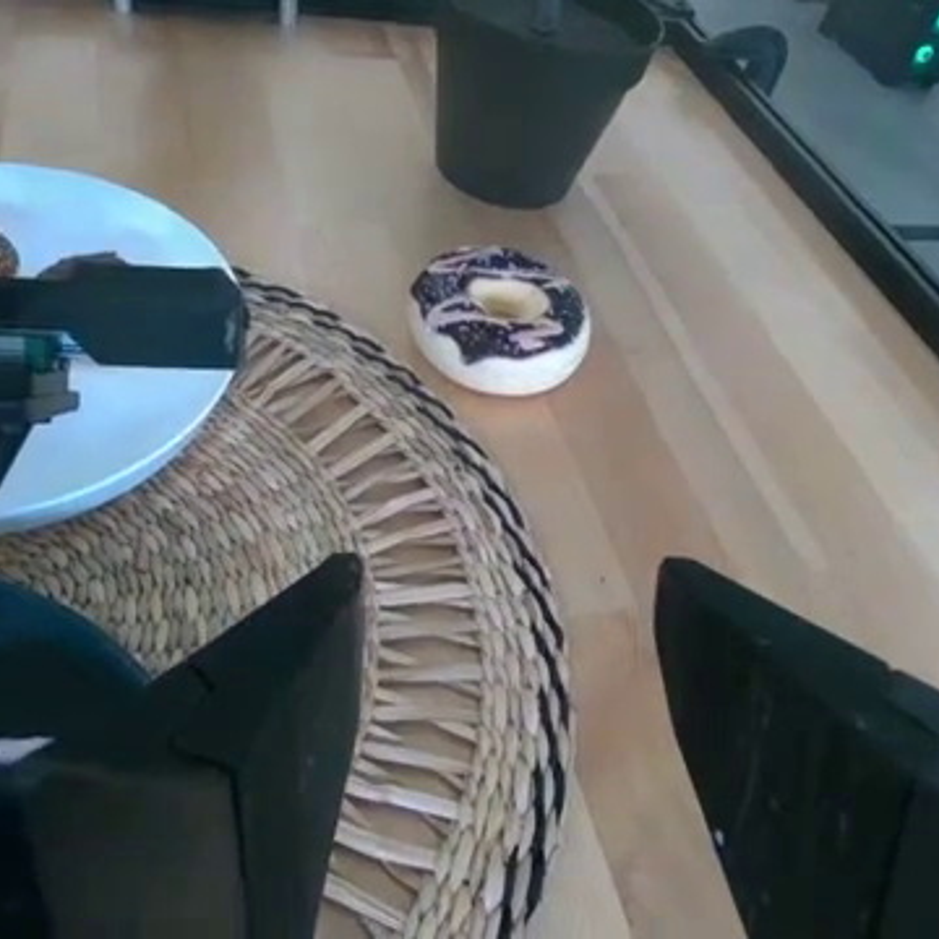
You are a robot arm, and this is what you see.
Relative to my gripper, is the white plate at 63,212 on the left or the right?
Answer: left
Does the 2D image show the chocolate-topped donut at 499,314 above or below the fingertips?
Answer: Above.
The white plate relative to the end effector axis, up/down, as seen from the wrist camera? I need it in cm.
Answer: up by 3.2
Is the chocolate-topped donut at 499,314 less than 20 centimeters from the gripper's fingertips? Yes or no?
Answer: No.
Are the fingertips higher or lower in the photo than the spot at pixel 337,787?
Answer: Higher.
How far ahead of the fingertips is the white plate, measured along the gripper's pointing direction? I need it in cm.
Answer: 29.4
